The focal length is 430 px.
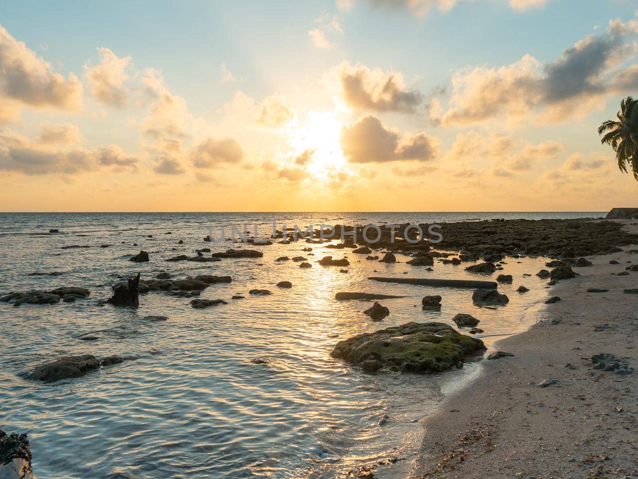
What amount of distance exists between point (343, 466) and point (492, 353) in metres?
6.01

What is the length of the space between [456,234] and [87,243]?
156 feet

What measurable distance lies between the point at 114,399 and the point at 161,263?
93.3ft

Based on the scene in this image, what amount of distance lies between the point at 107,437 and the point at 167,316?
10116 millimetres

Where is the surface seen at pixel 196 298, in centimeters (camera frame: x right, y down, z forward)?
(-584, 280, 2056)

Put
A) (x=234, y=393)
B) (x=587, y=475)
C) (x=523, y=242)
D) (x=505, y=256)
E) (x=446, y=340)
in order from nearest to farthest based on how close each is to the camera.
(x=587, y=475)
(x=234, y=393)
(x=446, y=340)
(x=505, y=256)
(x=523, y=242)

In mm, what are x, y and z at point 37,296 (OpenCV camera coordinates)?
(-12767, 2606, 19726)

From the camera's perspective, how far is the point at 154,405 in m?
8.45

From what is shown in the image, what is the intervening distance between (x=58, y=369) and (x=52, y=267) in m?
26.3

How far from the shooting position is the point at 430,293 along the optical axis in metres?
20.5

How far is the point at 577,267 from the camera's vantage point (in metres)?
24.6

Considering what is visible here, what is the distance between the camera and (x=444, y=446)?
20.6ft

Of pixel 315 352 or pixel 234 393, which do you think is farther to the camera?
pixel 315 352

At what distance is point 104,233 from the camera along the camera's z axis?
78.3m

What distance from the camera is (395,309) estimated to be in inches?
677

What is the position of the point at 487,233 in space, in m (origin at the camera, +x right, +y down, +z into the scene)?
(20.76, -0.74, 52.96)

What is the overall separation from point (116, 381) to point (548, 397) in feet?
29.0

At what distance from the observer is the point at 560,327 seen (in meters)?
12.6

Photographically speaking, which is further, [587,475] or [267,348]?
[267,348]

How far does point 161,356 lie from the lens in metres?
11.7

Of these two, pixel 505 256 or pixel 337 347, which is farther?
pixel 505 256

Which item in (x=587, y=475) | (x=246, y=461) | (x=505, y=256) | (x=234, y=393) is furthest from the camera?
(x=505, y=256)

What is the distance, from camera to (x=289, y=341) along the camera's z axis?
42.4ft
